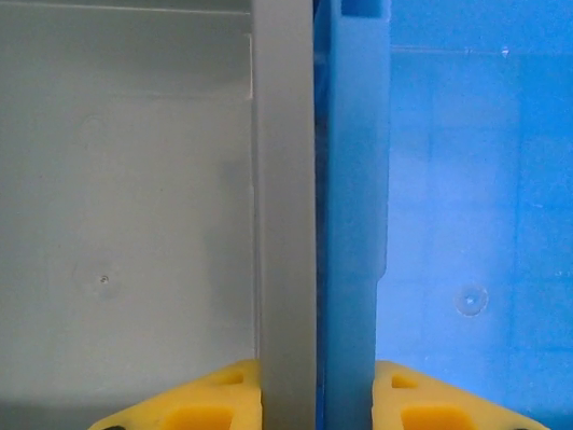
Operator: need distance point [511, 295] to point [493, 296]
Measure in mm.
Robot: Point [493, 296] lies at a distance from point [511, 295] of about 8 mm.
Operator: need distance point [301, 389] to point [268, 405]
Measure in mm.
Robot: Point [268, 405] lies at a distance from point [301, 389] of about 7 mm.
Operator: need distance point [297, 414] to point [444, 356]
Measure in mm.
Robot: Point [444, 356] lies at a distance from point [297, 414] of about 135 mm.
